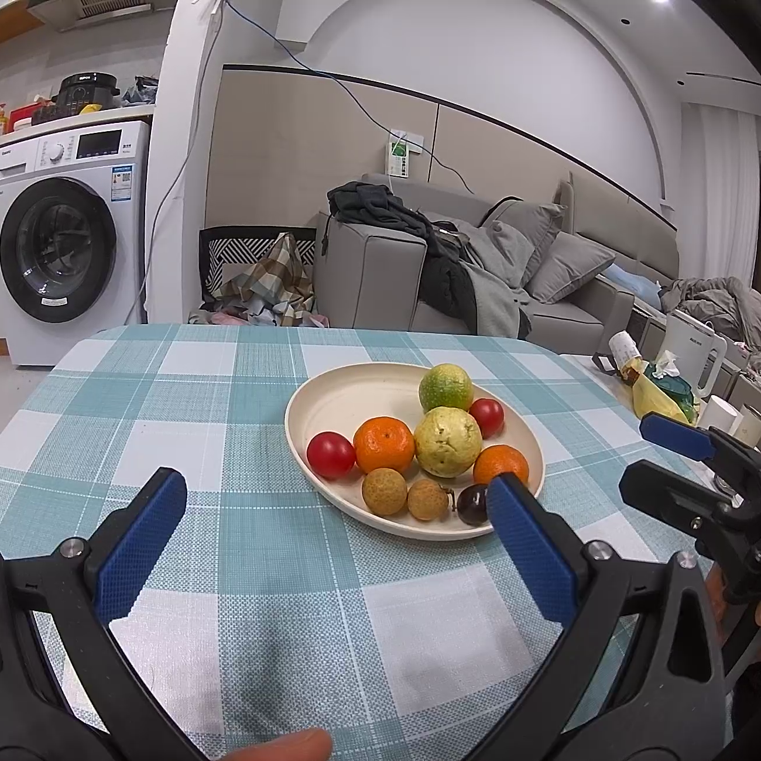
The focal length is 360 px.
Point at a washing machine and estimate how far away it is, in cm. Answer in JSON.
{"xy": [67, 191], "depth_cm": 76.0}
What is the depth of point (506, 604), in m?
0.151
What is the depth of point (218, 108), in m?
1.212
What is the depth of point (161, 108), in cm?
77.7
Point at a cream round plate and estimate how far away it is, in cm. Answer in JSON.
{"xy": [337, 400], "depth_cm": 30.7}
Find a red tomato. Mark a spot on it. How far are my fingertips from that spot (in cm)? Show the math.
Where the fingertips would meet: pixel (334, 460), depth ≈ 13.1 cm
Red tomato: pixel (331, 453), depth ≈ 22.1 cm
Forward = object depth - fingertip depth = 22.1 - 13.1 = 9.0 cm
Right of the fingertips ≈ -0.2 cm
Down from the fingertips ≈ 2.0 cm
Straight-line distance = sqrt(forward^2 + right^2 + down^2) = sqrt(9.0^2 + (-0.2)^2 + 2.0^2) = 9.2 cm
